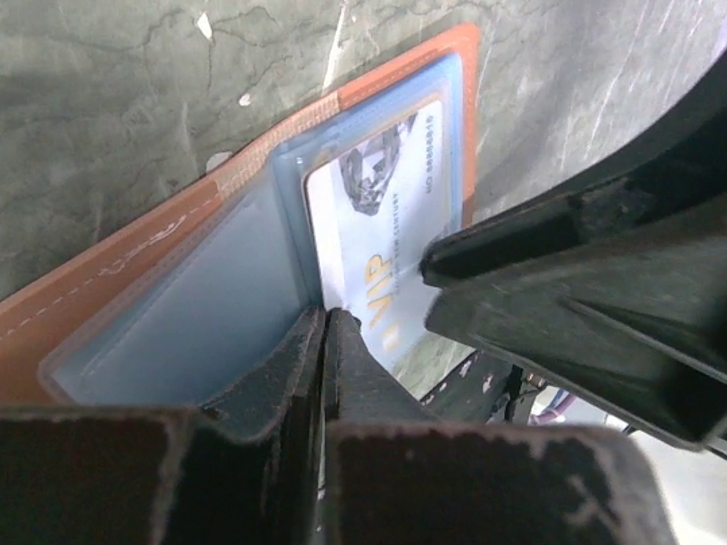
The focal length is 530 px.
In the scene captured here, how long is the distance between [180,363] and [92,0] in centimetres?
7.6

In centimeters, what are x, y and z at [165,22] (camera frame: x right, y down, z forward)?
(-3.7, -4.6, 9.5)

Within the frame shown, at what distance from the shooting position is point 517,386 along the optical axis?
1.080ft

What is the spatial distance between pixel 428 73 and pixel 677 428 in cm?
12.2

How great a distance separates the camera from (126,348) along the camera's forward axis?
0.362 ft

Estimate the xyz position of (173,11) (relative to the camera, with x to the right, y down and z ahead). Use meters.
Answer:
(-0.035, -0.049, 0.096)

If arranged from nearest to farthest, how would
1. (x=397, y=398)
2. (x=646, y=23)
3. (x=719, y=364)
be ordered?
(x=397, y=398) < (x=719, y=364) < (x=646, y=23)

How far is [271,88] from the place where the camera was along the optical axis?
119mm

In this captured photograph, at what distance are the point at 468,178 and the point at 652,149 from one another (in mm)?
64

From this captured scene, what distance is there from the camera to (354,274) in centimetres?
15.4

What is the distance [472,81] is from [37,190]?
142 millimetres

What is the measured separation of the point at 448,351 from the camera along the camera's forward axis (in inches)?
9.79

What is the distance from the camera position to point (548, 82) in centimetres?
22.8

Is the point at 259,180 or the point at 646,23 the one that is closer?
the point at 259,180

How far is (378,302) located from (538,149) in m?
0.127

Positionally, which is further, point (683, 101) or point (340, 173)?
point (683, 101)

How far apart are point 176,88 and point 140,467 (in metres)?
0.088

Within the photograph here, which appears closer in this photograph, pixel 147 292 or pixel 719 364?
pixel 147 292

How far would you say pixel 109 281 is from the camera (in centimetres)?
10.4

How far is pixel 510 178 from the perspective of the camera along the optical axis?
23.4 centimetres

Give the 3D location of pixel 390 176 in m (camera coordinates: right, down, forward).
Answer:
(0.008, -0.028, 0.152)

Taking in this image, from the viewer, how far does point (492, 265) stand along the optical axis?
0.559 ft

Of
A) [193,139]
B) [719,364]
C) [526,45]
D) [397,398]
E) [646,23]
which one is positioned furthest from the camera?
[646,23]
